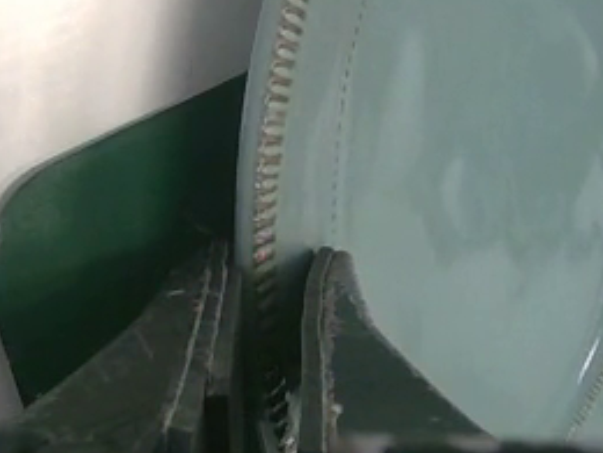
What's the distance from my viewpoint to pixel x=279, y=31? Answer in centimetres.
The camera is 12.6 centimetres from pixel x=279, y=31.

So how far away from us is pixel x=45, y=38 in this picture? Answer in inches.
4.7 inches.

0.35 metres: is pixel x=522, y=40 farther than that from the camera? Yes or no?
no

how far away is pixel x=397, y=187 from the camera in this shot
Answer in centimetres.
17.8 centimetres, roughly.

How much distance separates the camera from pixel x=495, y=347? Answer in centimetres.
Roughly 21.9 centimetres from the viewpoint.

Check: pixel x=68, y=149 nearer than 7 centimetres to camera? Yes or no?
no

